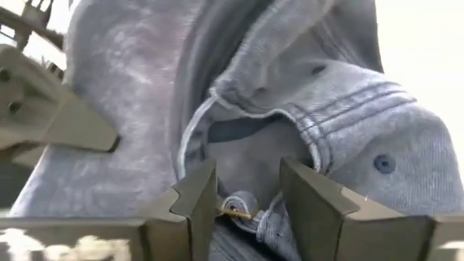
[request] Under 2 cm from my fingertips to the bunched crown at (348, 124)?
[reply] no
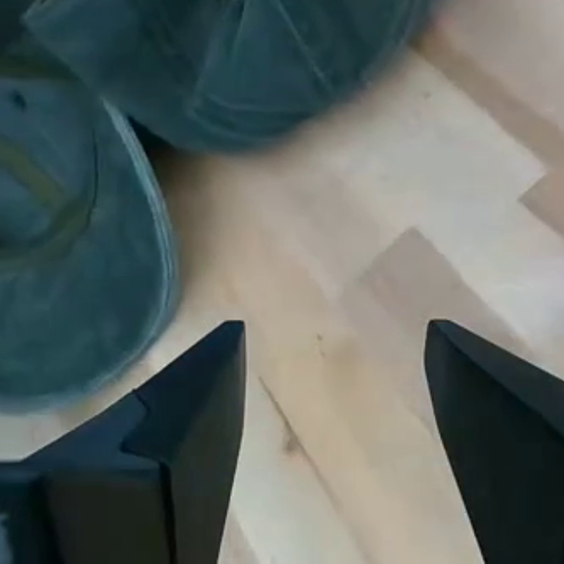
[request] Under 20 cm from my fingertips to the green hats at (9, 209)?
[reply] no
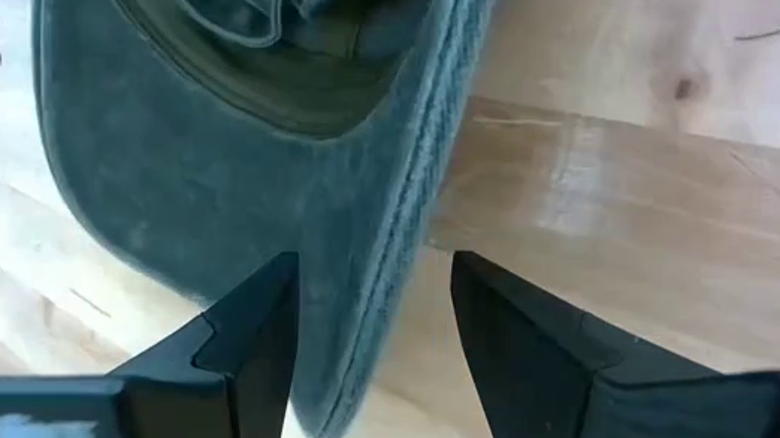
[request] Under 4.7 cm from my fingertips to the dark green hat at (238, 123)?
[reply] no
